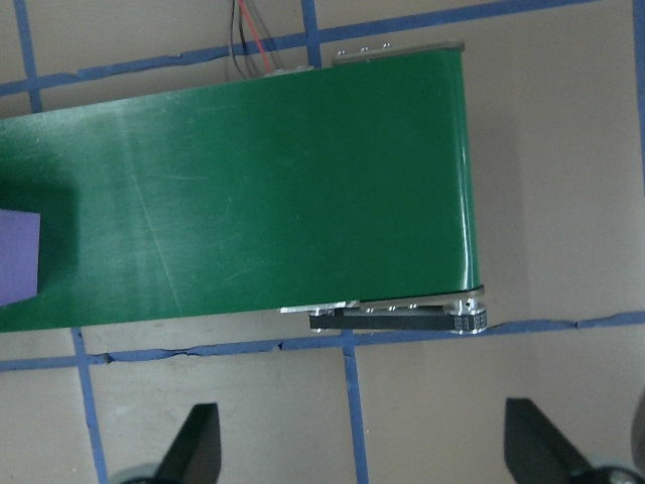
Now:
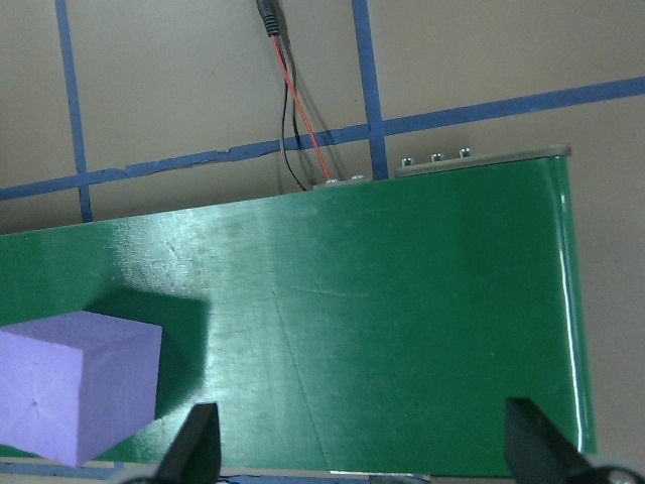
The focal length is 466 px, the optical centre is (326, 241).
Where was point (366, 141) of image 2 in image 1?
[304, 48]
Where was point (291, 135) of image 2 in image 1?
[238, 42]
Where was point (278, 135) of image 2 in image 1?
[227, 42]
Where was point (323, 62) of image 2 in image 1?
out of view
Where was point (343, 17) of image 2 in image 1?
out of view
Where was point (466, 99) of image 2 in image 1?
[386, 12]
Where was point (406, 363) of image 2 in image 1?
[341, 217]
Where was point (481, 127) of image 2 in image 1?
[398, 37]
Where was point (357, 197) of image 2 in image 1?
[301, 82]
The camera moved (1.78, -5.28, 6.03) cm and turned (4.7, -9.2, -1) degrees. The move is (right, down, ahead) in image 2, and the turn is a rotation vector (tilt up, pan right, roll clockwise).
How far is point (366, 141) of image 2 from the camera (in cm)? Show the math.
In image 1: (304, 48)
Lens distortion: small
Without the rotation = (304, 48) rotated by (-4.7, 9.2, 1) degrees = (382, 91)
Shift in y = 91 - 141 = -50 px
Pixels from centre = 91 - 241 = -150 px
Depth = (focal length × move down - pixels from centre × move ahead) / shift = (466 × (-5.28) - (-150) × 6.03) / (-50) = (-2460.48 - (-904.5)) / (-50) = -1555.98 / (-50) = 31.1 cm
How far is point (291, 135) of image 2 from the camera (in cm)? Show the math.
In image 1: (238, 42)
Lens distortion: small
Without the rotation = (238, 42) rotated by (-4.7, 9.2, 1) degrees = (318, 88)
Shift in y = 88 - 135 = -47 px
Pixels from centre = 88 - 241 = -153 px
Depth = (focal length × move down - pixels from centre × move ahead) / shift = (466 × (-5.28) - (-153) × 6.03) / (-47) = (-2460.48 - (-922.59)) / (-47) = -1537.89 / (-47) = 32.7 cm
